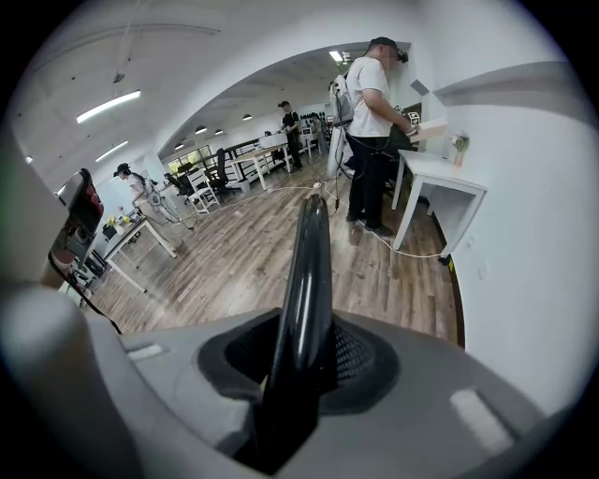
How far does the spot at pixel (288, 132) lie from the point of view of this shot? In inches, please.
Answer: 121.2 inches from the camera.
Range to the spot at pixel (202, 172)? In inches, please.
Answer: Looks like 95.0 inches.
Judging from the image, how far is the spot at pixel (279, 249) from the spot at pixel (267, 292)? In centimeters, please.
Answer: 52.1 centimeters or so.
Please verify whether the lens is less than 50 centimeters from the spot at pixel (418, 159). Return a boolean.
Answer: false
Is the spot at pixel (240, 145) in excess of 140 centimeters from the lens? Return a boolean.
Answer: true
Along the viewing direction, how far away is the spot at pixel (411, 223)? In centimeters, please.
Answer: Roughly 147.2 centimeters.
